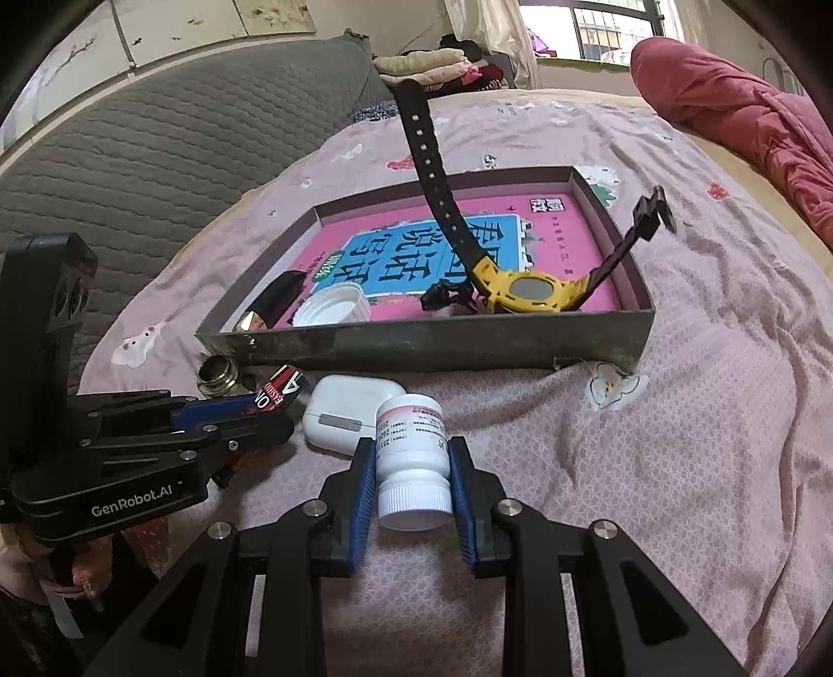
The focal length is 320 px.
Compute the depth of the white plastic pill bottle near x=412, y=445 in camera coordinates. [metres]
0.105 metres
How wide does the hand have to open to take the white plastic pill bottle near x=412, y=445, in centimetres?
2.4 centimetres
